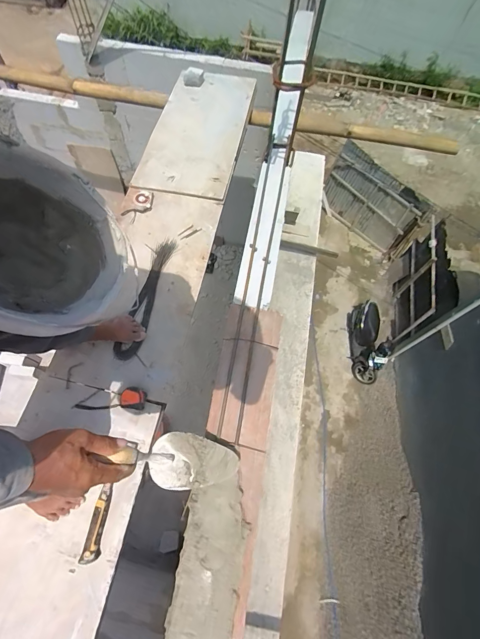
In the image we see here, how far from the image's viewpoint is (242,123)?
155.2 cm

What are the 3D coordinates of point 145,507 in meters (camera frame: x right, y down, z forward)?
(-0.703, 1.381, 2.425)

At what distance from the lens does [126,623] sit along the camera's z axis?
1.465 meters

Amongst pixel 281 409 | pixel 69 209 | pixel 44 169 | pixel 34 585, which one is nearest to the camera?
pixel 44 169

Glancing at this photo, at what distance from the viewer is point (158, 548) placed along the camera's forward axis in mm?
2285

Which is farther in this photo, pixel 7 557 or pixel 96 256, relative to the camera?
pixel 7 557

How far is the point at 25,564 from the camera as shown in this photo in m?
0.790

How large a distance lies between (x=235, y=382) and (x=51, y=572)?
0.693 metres

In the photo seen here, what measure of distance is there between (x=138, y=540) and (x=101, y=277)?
2.477m

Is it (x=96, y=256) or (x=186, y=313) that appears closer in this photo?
(x=96, y=256)

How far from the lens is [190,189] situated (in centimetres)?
132.9

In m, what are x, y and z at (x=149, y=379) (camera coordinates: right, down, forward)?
(-0.279, 0.183, 1.003)

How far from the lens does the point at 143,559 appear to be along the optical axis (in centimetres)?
225.7

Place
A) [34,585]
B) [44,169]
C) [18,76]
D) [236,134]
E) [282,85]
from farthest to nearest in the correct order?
[18,76] > [236,134] > [34,585] > [282,85] > [44,169]

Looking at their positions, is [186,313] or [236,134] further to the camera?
[236,134]

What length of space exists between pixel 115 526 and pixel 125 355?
0.461 metres

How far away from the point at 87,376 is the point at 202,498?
25.42 inches

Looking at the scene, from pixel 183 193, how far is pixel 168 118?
0.502 meters

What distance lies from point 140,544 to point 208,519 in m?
2.309

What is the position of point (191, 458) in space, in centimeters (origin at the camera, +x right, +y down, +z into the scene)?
(-7.4, 20.9, 50.1)

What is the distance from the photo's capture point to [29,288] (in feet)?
1.622

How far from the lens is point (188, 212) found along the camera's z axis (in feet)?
4.244

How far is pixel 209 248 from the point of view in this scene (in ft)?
4.000
